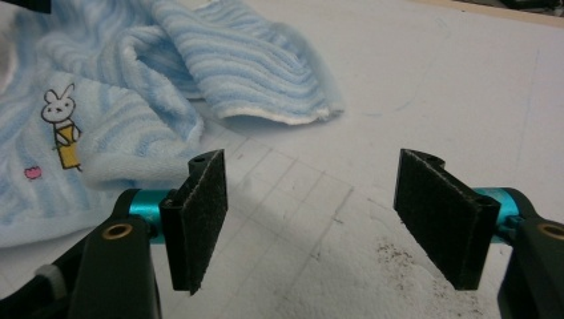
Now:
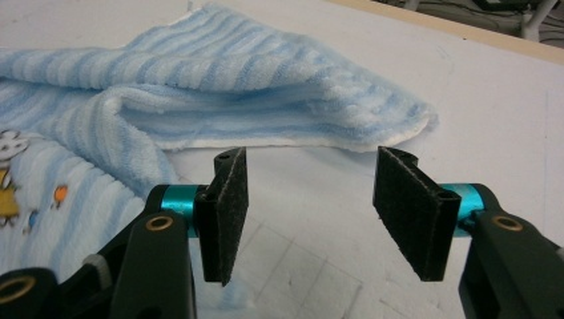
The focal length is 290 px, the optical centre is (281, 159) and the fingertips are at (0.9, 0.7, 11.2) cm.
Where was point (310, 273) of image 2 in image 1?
[310, 180]
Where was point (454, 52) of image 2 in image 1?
[452, 22]
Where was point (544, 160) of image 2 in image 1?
[527, 102]
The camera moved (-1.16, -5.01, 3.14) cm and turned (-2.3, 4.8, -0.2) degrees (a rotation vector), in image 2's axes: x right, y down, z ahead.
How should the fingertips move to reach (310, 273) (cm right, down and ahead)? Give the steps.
Match in image 1: (310, 180)
Lens distortion: small
With the camera's turn undone = (310, 180) rotated by (2.3, -4.8, 0.2) degrees = (286, 168)
Shift in y = 168 - 273 = -105 px
Pixels from centre = 168 - 159 = 9 px
Depth = (focal length · move down - pixels from centre · move ahead) / shift = (290 · (-5.01) - 9 · 3.14) / (-105) = (-1452.9 - 28.26) / (-105) = -1481.16 / (-105) = 14.1 cm
Right of the camera = (x - centre x) · depth / focal length = (310 - 281) · 14.1 / 290 = 1.4 cm
Down from the camera = (y - centre y) · depth / focal length = (273 - 159) · 14.1 / 290 = 5.5 cm
From the fingertips = (right, down, depth) - fingertips = (1.4, 5.5, 14.1) - (0.9, 0.7, 11.2) = (0.5, 4.8, 2.9) cm
Between the fingers? no
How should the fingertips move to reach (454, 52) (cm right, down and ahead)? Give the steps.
Match in image 1: (452, 22)
Lens distortion: small
With the camera's turn undone = (452, 22) rotated by (2.3, -4.8, 0.2) degrees = (424, 15)
Shift in y = 15 - 52 = -37 px
Pixels from centre = 15 - 159 = -144 px
Depth = (focal length · move down - pixels from centre · move ahead) / shift = (290 · (-5.01) - (-144) · 3.14) / (-37) = (-1452.9 - (-452.16)) / (-37) = -1000.74 / (-37) = 27.0 cm
Right of the camera = (x - centre x) · depth / focal length = (454 - 281) · 27.0 / 290 = 16.1 cm
Down from the camera = (y - centre y) · depth / focal length = (52 - 159) · 27.0 / 290 = -10.0 cm
From the fingertips = (right, down, depth) - fingertips = (16.1, -10.0, 27.0) - (0.9, 0.7, 11.2) = (15.2, -10.7, 15.8) cm
Between the fingers? no
